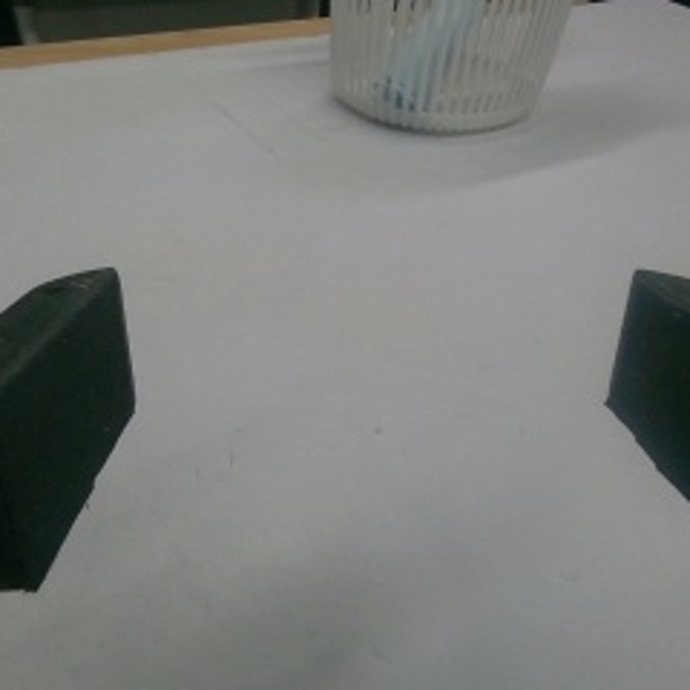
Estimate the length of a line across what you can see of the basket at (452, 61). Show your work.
True size ≈ 12.0 cm
Edges: (332, 67), (550, 67)
Size in pixels = 550 - 332 = 218 px
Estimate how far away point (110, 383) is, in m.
0.095
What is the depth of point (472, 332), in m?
0.218
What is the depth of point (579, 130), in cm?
36.3
